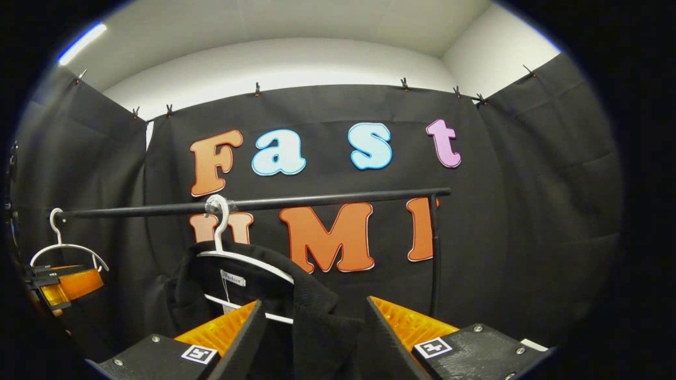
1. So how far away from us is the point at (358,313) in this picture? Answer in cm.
80.1 cm.
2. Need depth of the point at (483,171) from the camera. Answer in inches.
40.5 in.
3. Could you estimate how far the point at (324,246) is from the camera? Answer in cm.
83.0 cm.
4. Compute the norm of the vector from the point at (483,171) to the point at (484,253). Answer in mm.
541 mm.
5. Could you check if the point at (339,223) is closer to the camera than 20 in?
No.
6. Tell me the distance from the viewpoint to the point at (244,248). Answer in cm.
29.1 cm.
